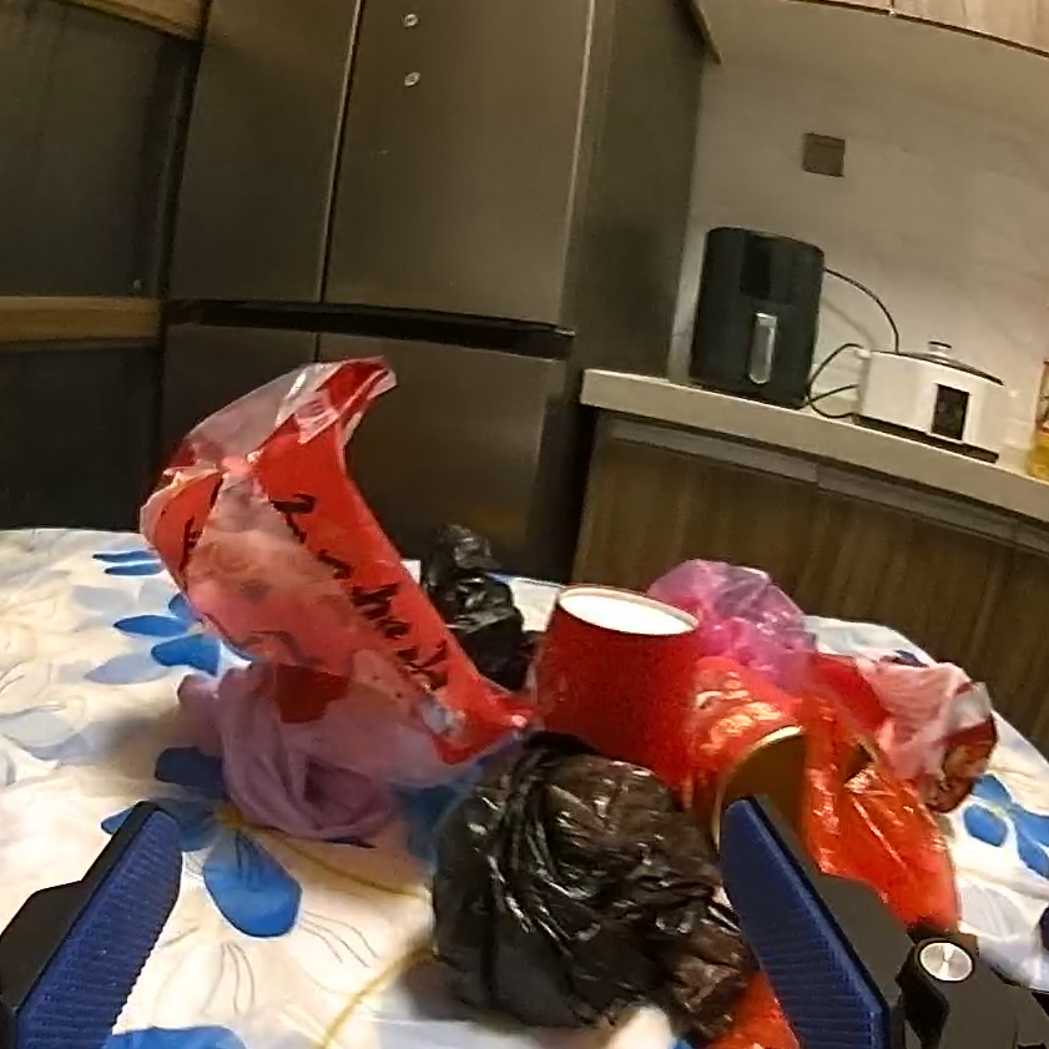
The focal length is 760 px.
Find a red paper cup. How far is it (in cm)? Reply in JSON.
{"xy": [616, 662], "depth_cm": 24.1}
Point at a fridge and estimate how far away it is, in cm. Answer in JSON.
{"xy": [443, 145], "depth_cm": 88.5}
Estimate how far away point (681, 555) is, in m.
1.038
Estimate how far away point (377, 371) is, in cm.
21.9
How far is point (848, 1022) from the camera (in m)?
0.068
